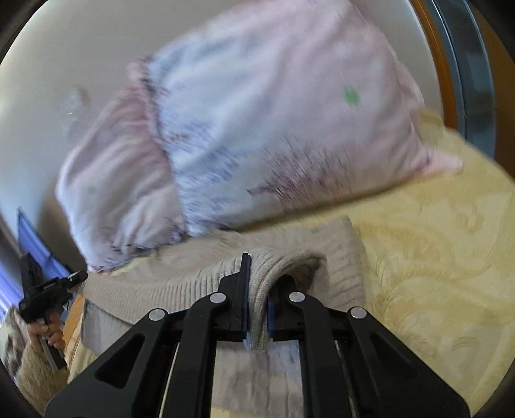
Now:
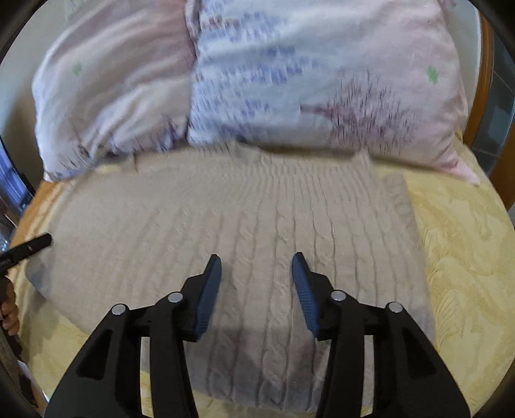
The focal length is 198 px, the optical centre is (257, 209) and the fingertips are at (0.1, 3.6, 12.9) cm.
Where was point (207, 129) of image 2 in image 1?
[197, 224]
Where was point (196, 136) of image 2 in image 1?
[192, 230]
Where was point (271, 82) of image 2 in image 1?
[222, 180]
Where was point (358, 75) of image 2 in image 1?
[279, 146]
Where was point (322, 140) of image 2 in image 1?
[279, 209]
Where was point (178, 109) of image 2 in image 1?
[175, 211]
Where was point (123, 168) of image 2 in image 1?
[150, 258]
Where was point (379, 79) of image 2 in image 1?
[299, 139]
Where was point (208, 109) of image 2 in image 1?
[191, 210]
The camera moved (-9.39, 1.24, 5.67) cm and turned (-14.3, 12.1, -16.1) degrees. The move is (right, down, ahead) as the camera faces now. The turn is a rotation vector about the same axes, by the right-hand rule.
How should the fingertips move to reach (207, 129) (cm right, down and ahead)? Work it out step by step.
Match in image 1: (197, 224)
Lens distortion: small
Without the rotation = (197, 224) rotated by (14.3, -12.1, 16.1) degrees = (151, 148)
Parallax in x = 151 - 207 = -56 px
Pixels from centre = 151 - 257 = -106 px
Depth = (focal length · move right - pixels from centre · move ahead) / parallax = (198 · (-9.39) - (-106) · 5.67) / (-56) = (-1859.22 - (-601.02)) / (-56) = -1258.2 / (-56) = 22.5 cm
Right of the camera ≈ -6.1 cm
Down from the camera ≈ -9.9 cm
From the fingertips = (right, down, depth) - fingertips = (-6.1, -9.9, 22.5) - (0.1, 3.6, 12.9) = (-6.2, -13.5, 9.6) cm
Would closing now pinch that exact spot? no
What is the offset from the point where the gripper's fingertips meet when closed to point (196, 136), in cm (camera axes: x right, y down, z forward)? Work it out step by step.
Match in image 1: (192, 230)
Lens distortion: small
Without the rotation = (192, 230) rotated by (14.3, -12.1, 16.1) degrees = (144, 153)
Parallax in x = 144 - 196 = -52 px
Pixels from centre = 144 - 257 = -113 px
Depth = (focal length · move right - pixels from centre · move ahead) / parallax = (198 · (-9.39) - (-113) · 5.67) / (-52) = (-1859.22 - (-640.71)) / (-52) = -1218.51 / (-52) = 23.4 cm
Right of the camera ≈ -7.8 cm
Down from the camera ≈ -9.4 cm
From the fingertips = (right, down, depth) - fingertips = (-7.8, -9.4, 23.4) - (0.1, 3.6, 12.9) = (-7.9, -13.0, 10.5) cm
Would closing now pinch that exact spot? no
